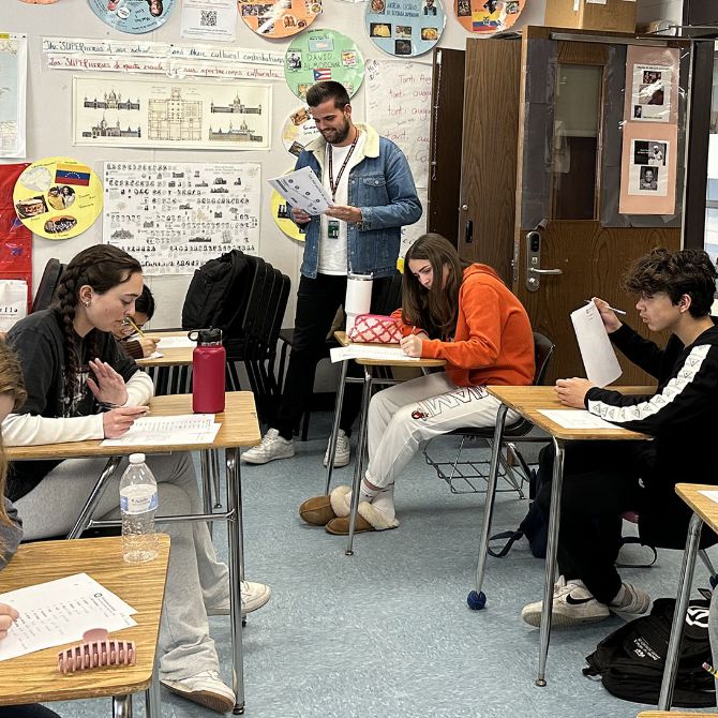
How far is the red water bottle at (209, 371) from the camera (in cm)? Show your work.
Opposite edges: (209, 328), (209, 414)
Actual size ≈ 22.6 cm
Size in the image = 414 - 328 = 86 px
Focal length ≈ 1230 px
Distance = focal length * actual size / size in the image = 1230 * 22.6 / 86 = 323.2 cm
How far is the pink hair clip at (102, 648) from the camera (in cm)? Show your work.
Opposite edges: (58, 655), (135, 645)
Actual size ≈ 10.4 cm
Size in the image = sqrt((135 - 58)^2 + (655 - 645)^2) = 78 px
Distance = focal length * actual size / size in the image = 1230 * 10.4 / 78 = 164.0 cm
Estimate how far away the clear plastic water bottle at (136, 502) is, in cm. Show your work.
Opposite edges: (138, 453), (139, 564)
Actual size ≈ 24.4 cm
Size in the image = sqrt((139 - 138)^2 + (564 - 453)^2) = 111 px
Distance = focal length * actual size / size in the image = 1230 * 24.4 / 111 = 270.4 cm
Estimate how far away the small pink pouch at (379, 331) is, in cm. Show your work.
Opposite edges: (346, 331), (404, 335)
Actual size ≈ 22.0 cm
Size in the image = sqrt((404 - 346)^2 + (335 - 331)^2) = 58 px
Distance = focal length * actual size / size in the image = 1230 * 22.0 / 58 = 466.6 cm
